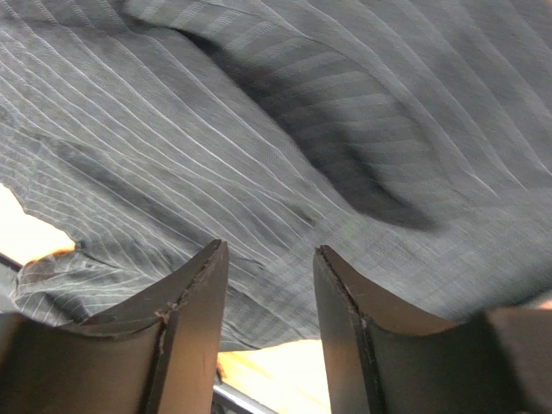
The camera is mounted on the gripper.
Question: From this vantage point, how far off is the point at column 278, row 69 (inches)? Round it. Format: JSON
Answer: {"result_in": 7}

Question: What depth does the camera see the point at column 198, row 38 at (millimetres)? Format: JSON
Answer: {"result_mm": 189}

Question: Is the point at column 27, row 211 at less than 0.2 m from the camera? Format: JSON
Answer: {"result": false}

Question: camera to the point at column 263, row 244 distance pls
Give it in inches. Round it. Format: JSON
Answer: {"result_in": 11}

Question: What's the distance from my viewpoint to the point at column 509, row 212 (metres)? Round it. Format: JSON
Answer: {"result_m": 0.20}

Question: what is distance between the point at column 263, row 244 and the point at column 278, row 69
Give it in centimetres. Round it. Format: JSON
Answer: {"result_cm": 13}

